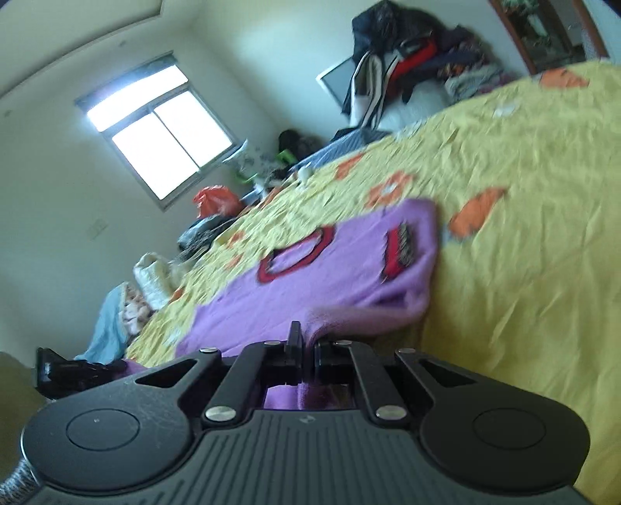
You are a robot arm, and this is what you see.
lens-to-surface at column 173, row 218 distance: 2.38 metres
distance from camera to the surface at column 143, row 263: 1.04 metres
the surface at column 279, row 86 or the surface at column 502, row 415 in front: the surface at column 502, row 415
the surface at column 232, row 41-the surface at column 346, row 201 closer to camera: the surface at column 346, row 201
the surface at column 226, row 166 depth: 2.73 metres
